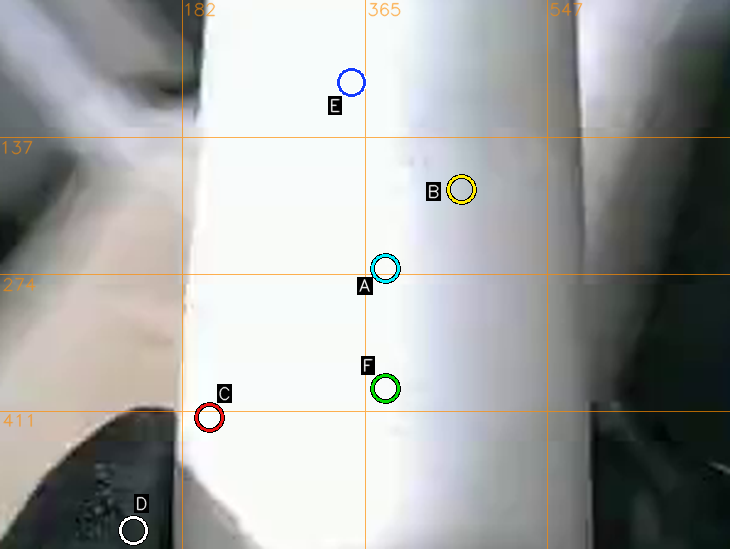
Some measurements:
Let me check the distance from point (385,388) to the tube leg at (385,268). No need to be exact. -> I'd say 1 cm.
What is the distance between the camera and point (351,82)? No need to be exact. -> Its depth is about 9 cm.
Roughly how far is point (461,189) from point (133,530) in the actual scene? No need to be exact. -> approx 4 cm
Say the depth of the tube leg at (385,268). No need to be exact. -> That's 8 cm.
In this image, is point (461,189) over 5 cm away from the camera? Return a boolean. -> True
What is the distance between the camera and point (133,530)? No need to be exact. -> About 8 cm.
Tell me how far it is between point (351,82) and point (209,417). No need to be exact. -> Around 3 cm.
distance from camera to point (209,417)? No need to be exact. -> Somewhere near 8 cm.
